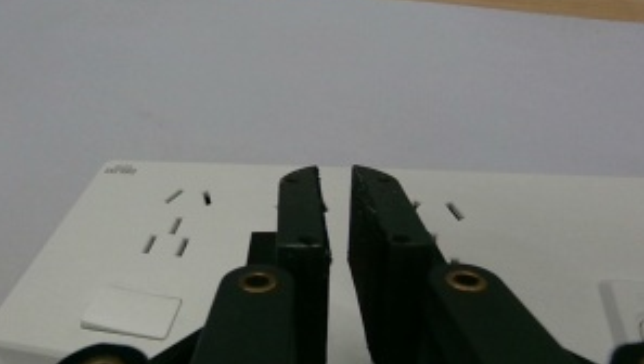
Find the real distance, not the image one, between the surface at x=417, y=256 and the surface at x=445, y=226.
83 mm

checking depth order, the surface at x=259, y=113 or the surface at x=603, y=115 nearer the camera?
the surface at x=603, y=115

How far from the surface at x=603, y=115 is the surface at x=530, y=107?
31 mm

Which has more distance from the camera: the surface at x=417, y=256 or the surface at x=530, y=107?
the surface at x=530, y=107

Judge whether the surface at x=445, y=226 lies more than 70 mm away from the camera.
yep

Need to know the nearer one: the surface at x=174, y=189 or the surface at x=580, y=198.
the surface at x=580, y=198

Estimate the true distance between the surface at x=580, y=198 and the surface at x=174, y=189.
141 mm

